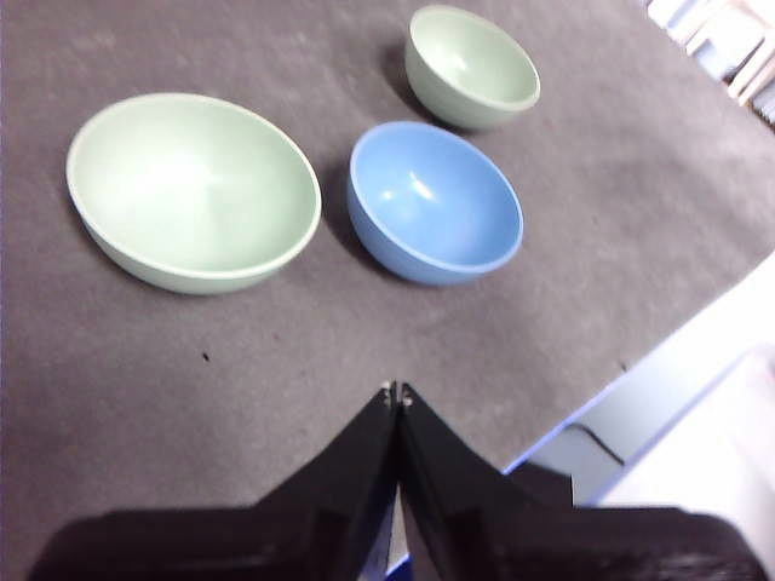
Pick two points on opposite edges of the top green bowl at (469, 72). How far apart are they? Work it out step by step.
Real span: about 12.6 cm
Opposite edges: (407, 41), (533, 104)
Span in pixels = sqrt((533 - 407)^2 + (104 - 41)^2) = 141 px
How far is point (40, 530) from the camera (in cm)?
24.7
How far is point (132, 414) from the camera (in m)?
0.29
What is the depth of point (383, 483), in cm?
10.2
